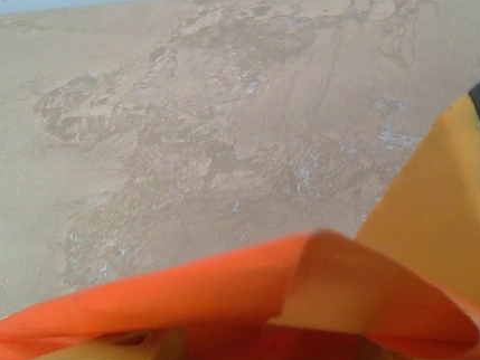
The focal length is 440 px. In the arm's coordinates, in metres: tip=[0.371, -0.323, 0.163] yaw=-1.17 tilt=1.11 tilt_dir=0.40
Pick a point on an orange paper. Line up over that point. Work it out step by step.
Orange paper: pixel (234, 284)
Where the gripper would land: (266, 333)
Offset right in the image ≈ -0.005 m
Offset up in the image ≈ -0.004 m
Image right, in the arm's axes = (cos(yaw), sin(yaw)) = (cos(-1.17), sin(-1.17)) = (0.390, -0.921)
Image up, in the arm's axes = (-sin(yaw), cos(yaw)) = (0.921, 0.390)
Move = offset right × image right + offset up × image up = -0.005 × (0.390, -0.921) + (-0.004) × (0.921, 0.390) = (-0.006, 0.003) m
Goal = tip + move = (0.371, -0.323) + (-0.006, 0.003) = (0.365, -0.320) m
Distance to move = √((-0.006)² + 0.003²) = 0.007 m
Lined up already (within 0.02 m)? 0.007 < 0.02, so yes
